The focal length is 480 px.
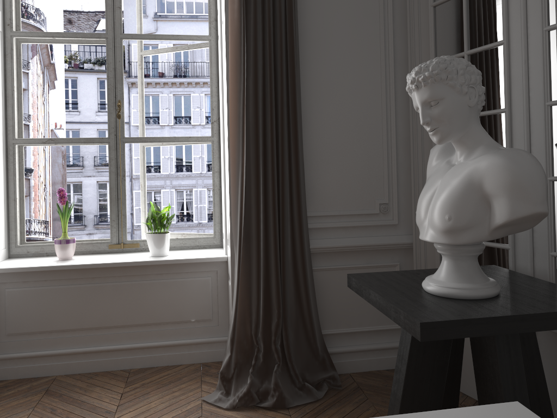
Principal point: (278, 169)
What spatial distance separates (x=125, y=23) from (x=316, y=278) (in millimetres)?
4677

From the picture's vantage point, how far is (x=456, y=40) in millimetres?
2621

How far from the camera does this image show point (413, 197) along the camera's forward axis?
2.92 meters

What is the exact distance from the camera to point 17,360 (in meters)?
2.96

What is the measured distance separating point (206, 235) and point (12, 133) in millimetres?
1518

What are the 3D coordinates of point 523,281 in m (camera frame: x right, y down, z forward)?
(1.02, 0.47, 2.00)

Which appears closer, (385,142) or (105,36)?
(385,142)

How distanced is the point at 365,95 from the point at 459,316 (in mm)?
1716

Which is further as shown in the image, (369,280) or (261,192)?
(261,192)

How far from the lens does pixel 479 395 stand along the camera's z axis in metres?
1.78

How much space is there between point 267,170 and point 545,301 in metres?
1.54

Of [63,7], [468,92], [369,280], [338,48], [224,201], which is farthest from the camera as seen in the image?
[63,7]

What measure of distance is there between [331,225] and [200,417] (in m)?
1.27

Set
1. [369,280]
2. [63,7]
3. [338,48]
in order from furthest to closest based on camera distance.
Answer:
[63,7], [338,48], [369,280]

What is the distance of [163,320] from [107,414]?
707mm

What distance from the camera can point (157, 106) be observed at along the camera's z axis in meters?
6.26

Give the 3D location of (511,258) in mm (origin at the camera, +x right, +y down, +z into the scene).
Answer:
(1118, 427, 2312)

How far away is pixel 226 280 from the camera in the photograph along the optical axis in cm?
319

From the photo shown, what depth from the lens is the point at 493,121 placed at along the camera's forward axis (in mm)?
2411

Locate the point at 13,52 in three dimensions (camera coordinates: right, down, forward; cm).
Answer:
(-181, -80, 328)

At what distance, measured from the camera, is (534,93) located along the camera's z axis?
2201 millimetres

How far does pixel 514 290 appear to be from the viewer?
1.87 m

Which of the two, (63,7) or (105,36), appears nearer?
(105,36)
